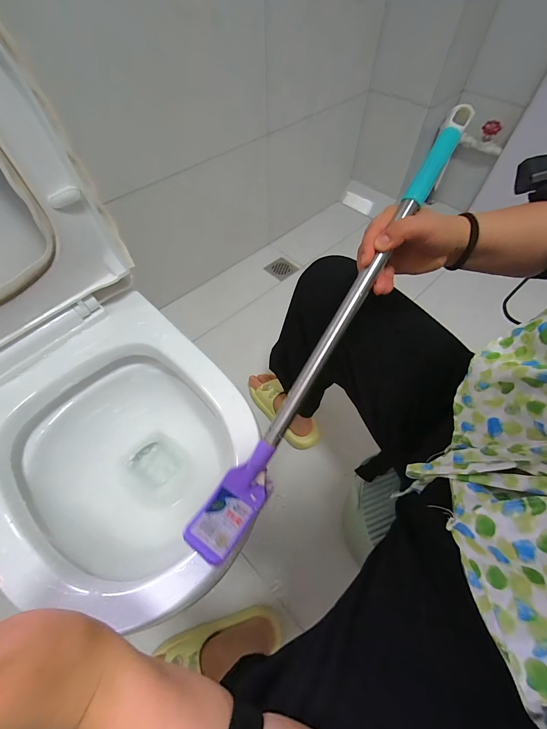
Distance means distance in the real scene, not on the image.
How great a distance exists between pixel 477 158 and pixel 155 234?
1455mm

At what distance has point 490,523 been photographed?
17.8 centimetres

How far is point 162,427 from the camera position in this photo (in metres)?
0.63

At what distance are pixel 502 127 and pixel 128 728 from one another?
1865mm

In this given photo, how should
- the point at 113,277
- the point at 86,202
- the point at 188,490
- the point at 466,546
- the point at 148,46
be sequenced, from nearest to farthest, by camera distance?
the point at 466,546, the point at 86,202, the point at 113,277, the point at 188,490, the point at 148,46

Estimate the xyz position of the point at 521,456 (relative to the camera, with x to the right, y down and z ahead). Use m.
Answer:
(0.152, 0.057, 0.187)

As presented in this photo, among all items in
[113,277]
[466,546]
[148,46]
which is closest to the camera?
[466,546]

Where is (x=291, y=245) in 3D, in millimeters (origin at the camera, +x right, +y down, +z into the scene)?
(85, -550, 1400)

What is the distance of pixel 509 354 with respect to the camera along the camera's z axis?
0.23m

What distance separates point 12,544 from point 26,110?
48.8 centimetres

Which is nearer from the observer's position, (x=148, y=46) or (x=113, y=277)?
(x=113, y=277)

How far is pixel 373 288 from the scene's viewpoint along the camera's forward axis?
1.052 feet

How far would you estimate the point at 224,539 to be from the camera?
0.31 m

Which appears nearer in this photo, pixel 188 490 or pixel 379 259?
pixel 379 259

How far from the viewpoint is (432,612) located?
0.990ft

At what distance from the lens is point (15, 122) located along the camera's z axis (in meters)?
0.34

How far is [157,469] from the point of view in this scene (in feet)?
2.14

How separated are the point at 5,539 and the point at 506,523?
18.88 inches

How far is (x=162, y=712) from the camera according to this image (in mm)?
169

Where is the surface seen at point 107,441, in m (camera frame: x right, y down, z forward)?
(-0.317, 0.146, 0.579)

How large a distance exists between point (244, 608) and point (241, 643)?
6.4 cm

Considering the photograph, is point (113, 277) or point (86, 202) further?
point (113, 277)

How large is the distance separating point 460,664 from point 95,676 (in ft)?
0.96
